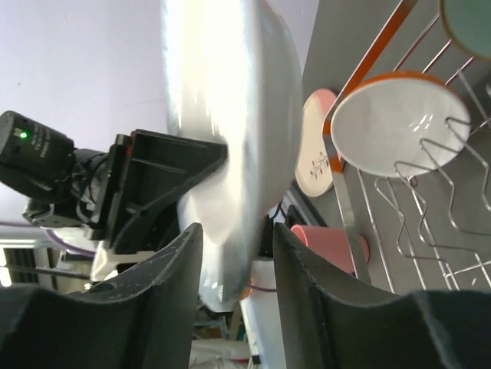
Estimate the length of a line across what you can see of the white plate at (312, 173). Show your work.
Actual size ~ 21.2 cm
Edges: (312, 197), (317, 90)
Size in the image = sqrt((317 - 312)**2 + (197 - 90)**2) = 107 px
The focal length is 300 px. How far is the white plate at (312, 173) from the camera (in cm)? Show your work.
Distance from the camera = focal length * actual size / size in the image = 300 * 21.2 / 107 = 59.4 cm
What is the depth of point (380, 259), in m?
0.413
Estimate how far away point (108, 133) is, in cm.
77.0
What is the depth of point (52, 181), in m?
0.262
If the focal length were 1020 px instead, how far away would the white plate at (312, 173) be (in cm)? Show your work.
Distance from the camera = focal length * actual size / size in the image = 1020 * 21.2 / 107 = 202.1 cm
